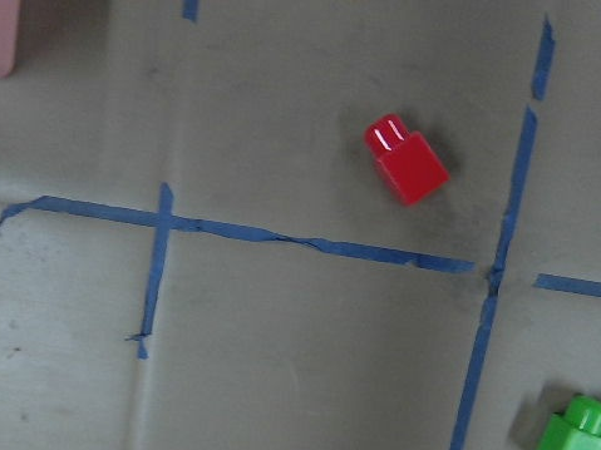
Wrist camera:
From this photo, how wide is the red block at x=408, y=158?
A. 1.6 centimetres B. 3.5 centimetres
B.
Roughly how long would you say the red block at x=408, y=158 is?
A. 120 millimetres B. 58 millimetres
B.
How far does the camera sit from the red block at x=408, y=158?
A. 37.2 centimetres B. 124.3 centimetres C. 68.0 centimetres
A.
